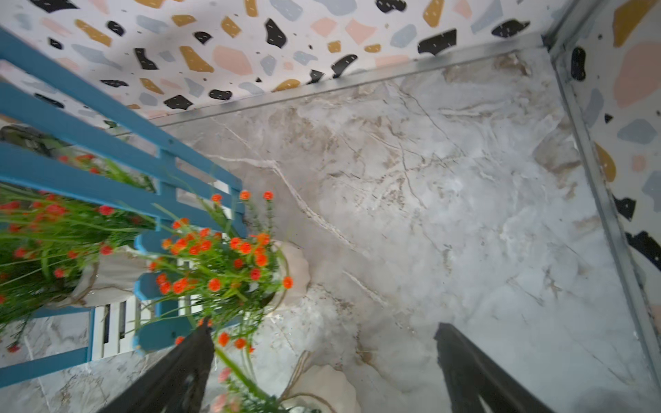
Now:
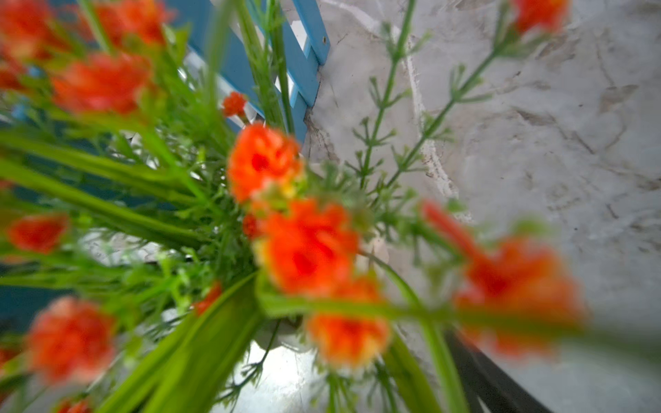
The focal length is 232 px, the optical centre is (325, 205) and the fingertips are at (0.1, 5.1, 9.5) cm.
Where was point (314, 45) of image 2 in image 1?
[232, 186]
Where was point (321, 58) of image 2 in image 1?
[238, 189]
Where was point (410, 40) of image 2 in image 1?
[277, 163]
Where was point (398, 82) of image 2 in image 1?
[279, 183]
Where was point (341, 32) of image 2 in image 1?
[243, 172]
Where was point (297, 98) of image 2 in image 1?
[234, 214]
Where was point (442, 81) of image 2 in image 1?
[297, 175]
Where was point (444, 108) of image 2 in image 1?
[303, 185]
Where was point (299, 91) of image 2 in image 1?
[234, 210]
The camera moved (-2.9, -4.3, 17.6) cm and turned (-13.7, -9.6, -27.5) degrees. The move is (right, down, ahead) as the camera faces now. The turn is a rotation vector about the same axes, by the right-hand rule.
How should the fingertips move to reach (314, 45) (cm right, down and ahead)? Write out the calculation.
Same point in image 1: (232, 186)
Lens distortion: small, but non-square pixels can throw off triangulation
Estimated depth ≈ 19.0 cm
Right of the camera ≈ -0.9 cm
Down from the camera ≈ -12.2 cm
From the fingertips = (right, down, depth) − fingertips = (-0.9, -12.2, 19.0) − (0.1, 5.1, 9.5) = (-1.0, -17.3, 9.5) cm
Between the fingers? no
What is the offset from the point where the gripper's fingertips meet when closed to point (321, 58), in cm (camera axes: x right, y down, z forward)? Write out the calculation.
Same point in image 1: (238, 189)
Lens distortion: small, but non-square pixels can throw off triangulation
Estimated depth ≈ 20.4 cm
Right of the camera ≈ -0.4 cm
Down from the camera ≈ -12.1 cm
From the fingertips = (right, down, depth) − fingertips = (-0.4, -12.1, 20.4) − (0.1, 5.1, 9.5) = (-0.5, -17.2, 10.9) cm
Between the fingers? no
